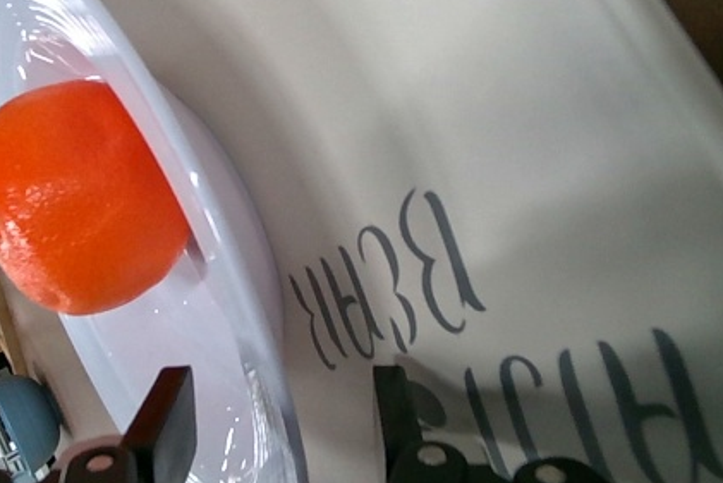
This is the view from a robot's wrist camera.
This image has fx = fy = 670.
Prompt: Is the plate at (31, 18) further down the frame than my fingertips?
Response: no

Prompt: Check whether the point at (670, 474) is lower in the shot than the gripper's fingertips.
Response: yes

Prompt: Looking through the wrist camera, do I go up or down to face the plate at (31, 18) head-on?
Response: up

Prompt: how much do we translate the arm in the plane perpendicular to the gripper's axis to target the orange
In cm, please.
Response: 6.1 cm left and 4.5 cm up

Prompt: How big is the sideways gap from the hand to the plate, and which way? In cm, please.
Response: 8.2 cm left

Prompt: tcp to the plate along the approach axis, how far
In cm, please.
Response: 5.8 cm

